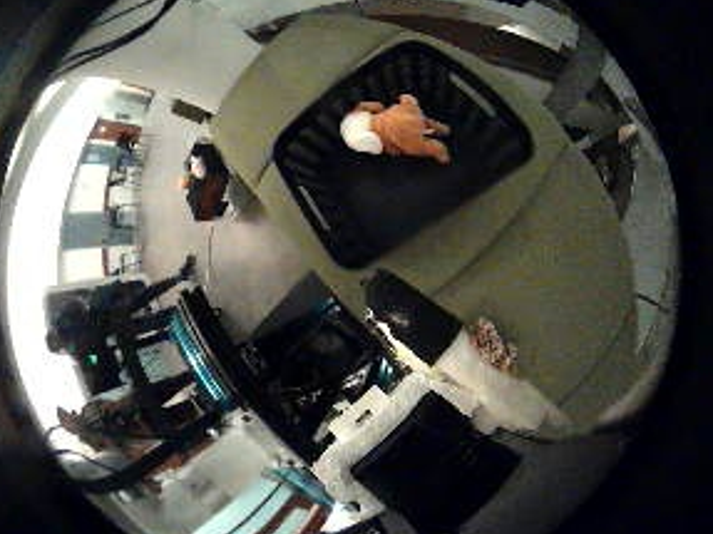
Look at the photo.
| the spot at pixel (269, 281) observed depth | 115.9 centimeters |
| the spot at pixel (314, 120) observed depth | 29.6 centimeters |
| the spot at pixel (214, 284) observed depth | 137.2 centimeters |
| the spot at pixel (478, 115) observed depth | 24.4 centimeters |
